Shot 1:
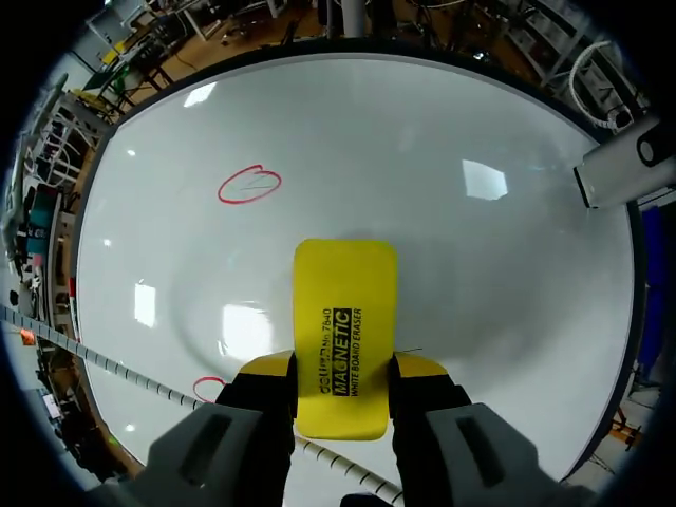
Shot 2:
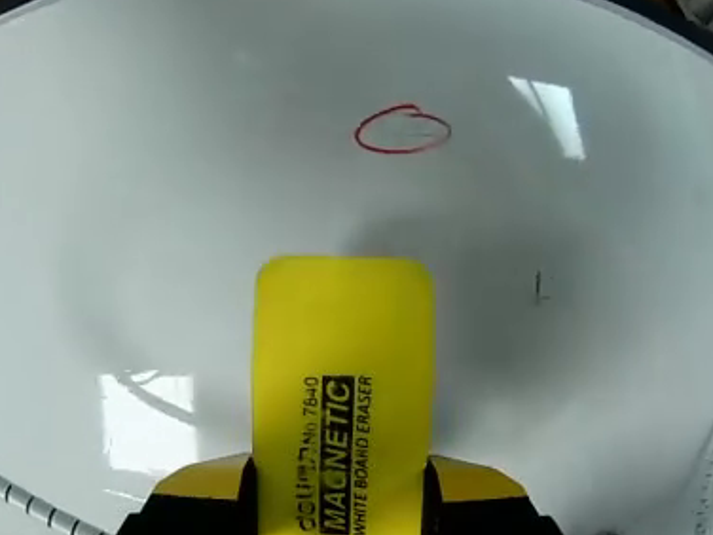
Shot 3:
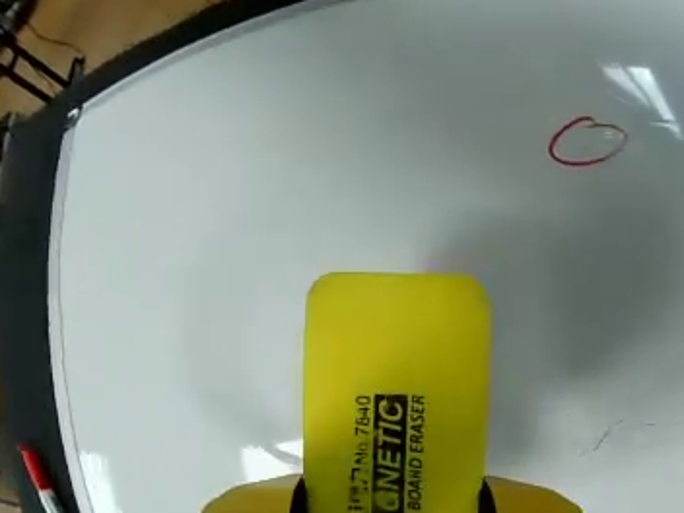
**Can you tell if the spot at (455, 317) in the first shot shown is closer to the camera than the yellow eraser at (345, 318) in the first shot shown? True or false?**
false

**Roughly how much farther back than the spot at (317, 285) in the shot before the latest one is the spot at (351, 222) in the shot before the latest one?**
Close to 96 millimetres.

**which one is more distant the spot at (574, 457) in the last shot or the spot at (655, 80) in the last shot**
Probably the spot at (655, 80) in the last shot.

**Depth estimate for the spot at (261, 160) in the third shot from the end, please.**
Somewhere near 142 millimetres.

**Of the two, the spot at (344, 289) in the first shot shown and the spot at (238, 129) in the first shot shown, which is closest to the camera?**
The spot at (344, 289) in the first shot shown is nearer the lens.

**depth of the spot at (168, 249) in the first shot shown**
142 millimetres, roughly.

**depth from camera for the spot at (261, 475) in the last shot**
The camera is 193 millimetres from the spot at (261, 475) in the last shot.

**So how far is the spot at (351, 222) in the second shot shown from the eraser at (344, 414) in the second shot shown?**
Best guess: 116 millimetres.

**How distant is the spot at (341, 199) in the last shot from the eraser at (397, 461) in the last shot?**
About 153 millimetres apart.

